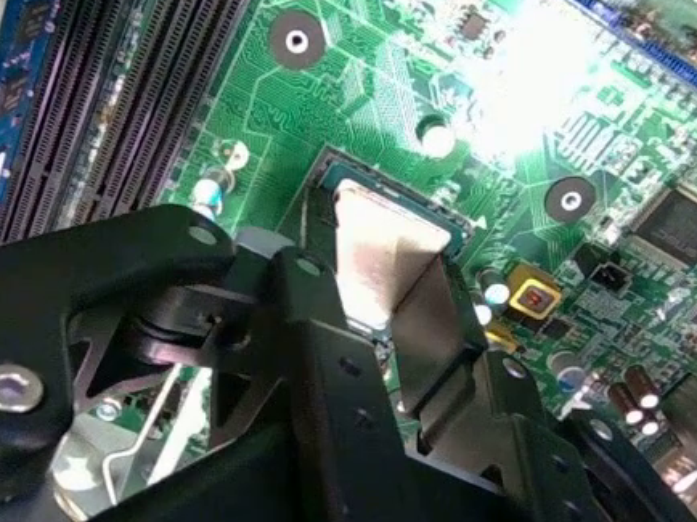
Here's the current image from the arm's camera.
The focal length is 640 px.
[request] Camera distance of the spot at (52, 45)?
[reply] 0.131 m
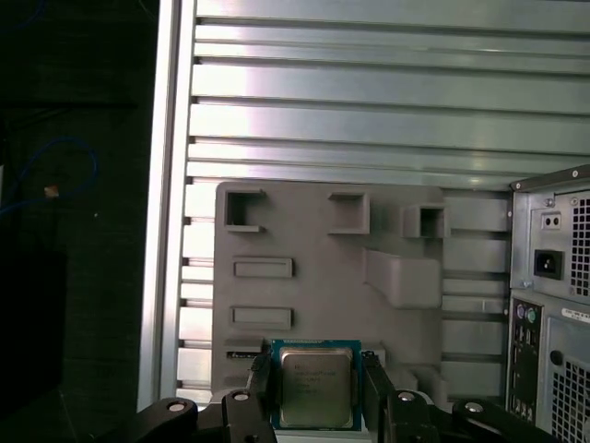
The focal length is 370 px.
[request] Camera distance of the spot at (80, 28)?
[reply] 1.250 m
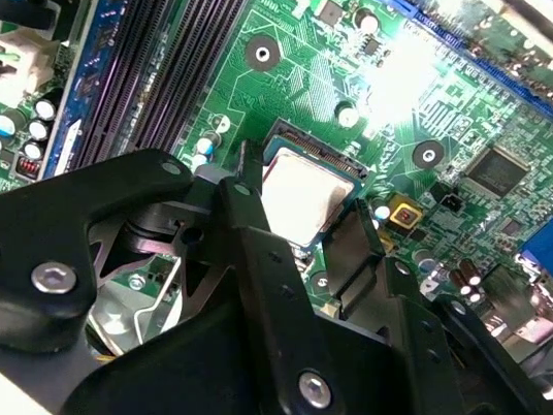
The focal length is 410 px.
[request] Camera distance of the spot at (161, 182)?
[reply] 0.099 m
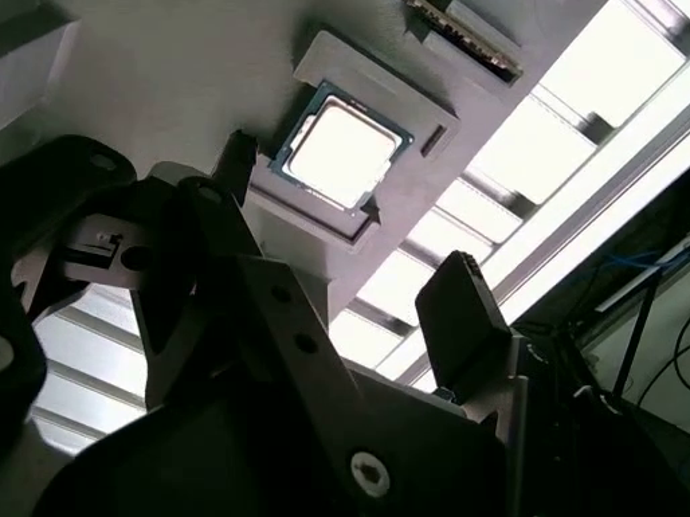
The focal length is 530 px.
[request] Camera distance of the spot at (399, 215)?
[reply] 0.216 m
